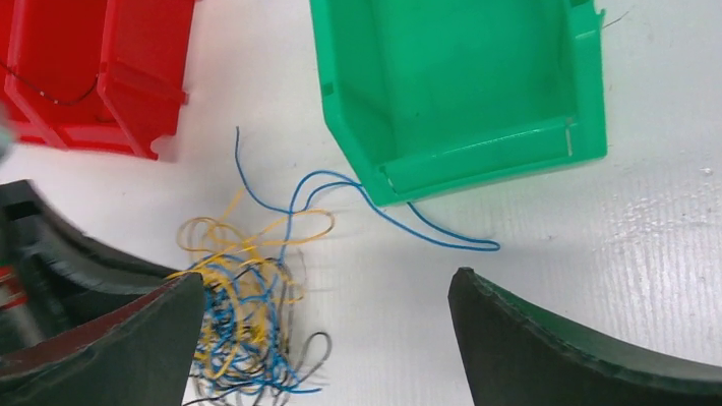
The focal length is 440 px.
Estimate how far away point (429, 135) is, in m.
0.27
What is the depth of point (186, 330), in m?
0.13
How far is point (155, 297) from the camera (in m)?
0.12
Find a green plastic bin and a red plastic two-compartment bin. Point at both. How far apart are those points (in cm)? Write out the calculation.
Green plastic bin: pixel (460, 59), depth ≈ 26.8 cm
Red plastic two-compartment bin: pixel (85, 37), depth ≈ 39.3 cm
Offset across the image ≈ 30.8 cm
Depth offset = 39.3 − 26.8 = 12.5 cm
Distance = √(offset across the image² + depth offset²) = √(30.8² + 12.5²) = 33.2 cm
